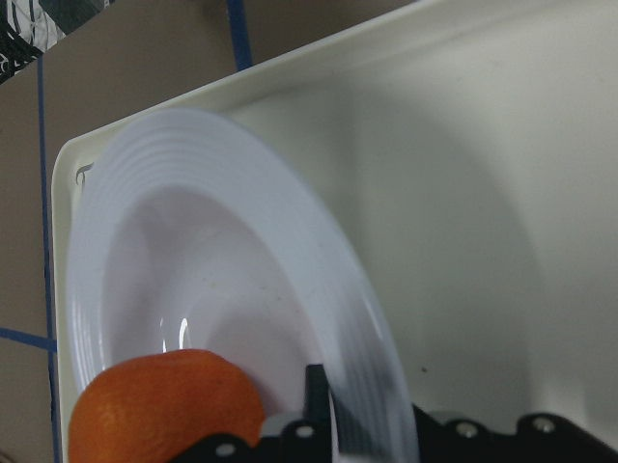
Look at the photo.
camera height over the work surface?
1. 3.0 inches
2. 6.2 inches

2.

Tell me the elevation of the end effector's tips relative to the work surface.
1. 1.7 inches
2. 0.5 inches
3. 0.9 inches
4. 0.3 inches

3.

